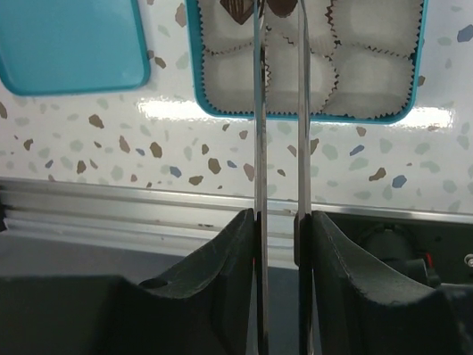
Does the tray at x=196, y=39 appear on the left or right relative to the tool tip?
left

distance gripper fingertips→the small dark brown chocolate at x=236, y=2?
about 9.5 inches

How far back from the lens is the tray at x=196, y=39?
about 11.7 inches

